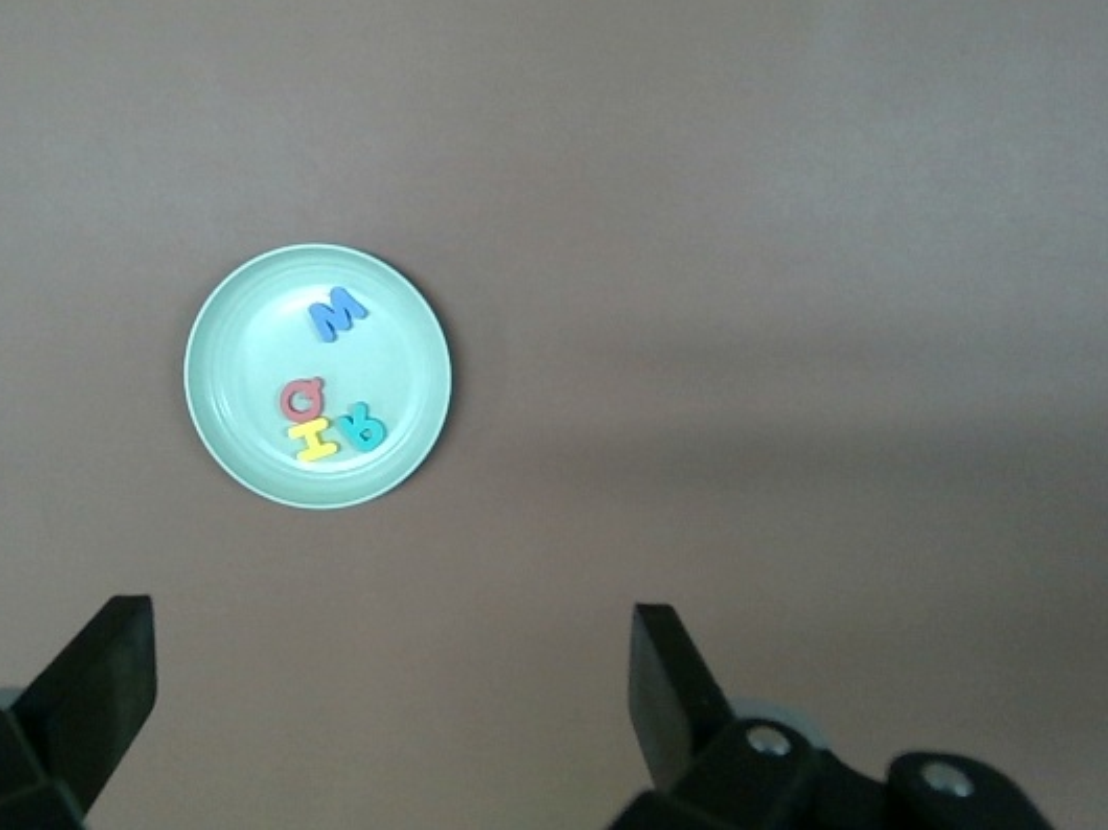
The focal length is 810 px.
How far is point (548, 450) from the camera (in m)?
0.630
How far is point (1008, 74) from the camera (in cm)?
59.4
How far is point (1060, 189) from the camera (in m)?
0.602
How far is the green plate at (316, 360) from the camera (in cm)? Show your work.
True span ≈ 19.8 cm
Opposite edges: (185, 377), (450, 377)
Span in the image = 450 − 185 = 265 px
Depth = focal length × true span ÷ span in the image = 810 × 19.8 ÷ 265 = 60.5 cm
